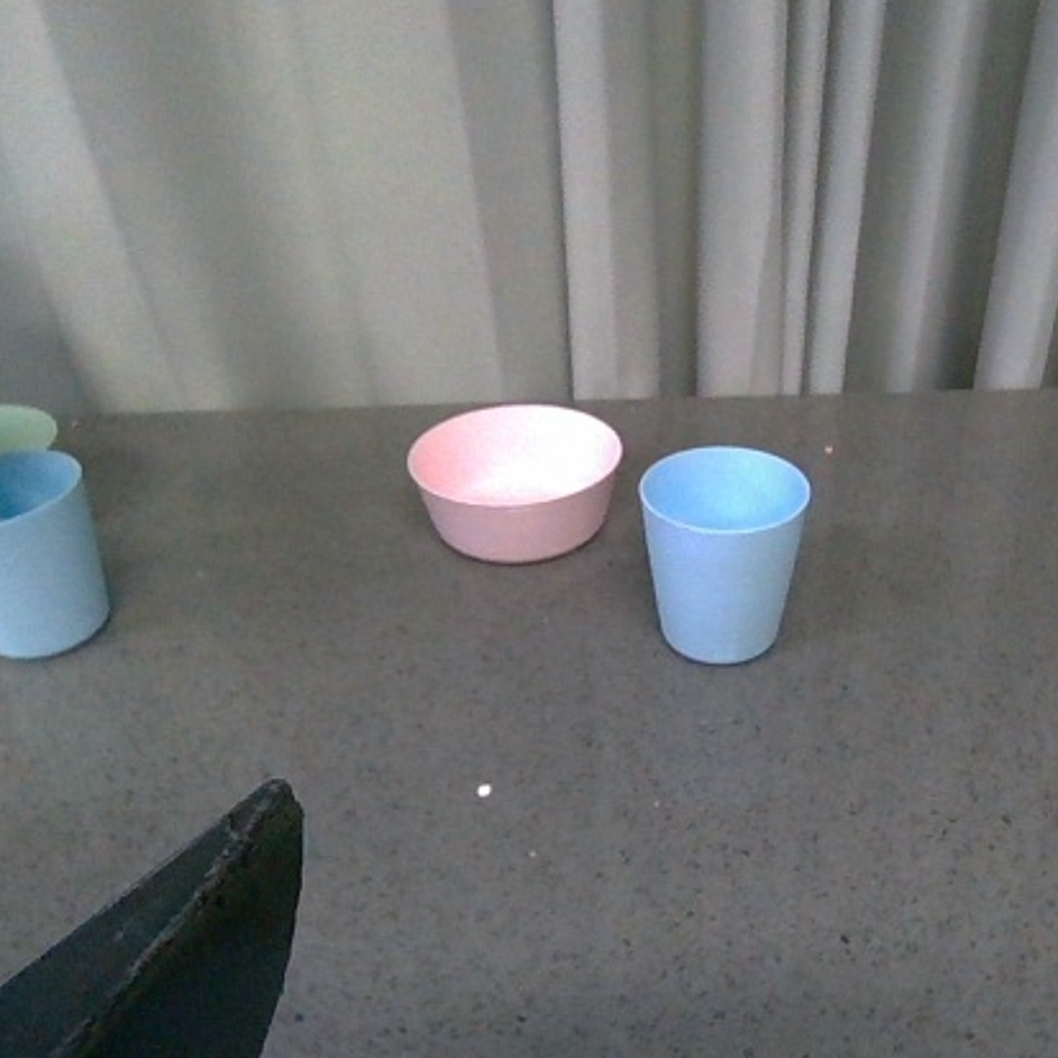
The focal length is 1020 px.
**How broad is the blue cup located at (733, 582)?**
2.6 inches

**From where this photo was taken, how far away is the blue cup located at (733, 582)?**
17.9 inches

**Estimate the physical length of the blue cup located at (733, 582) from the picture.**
4.1 inches

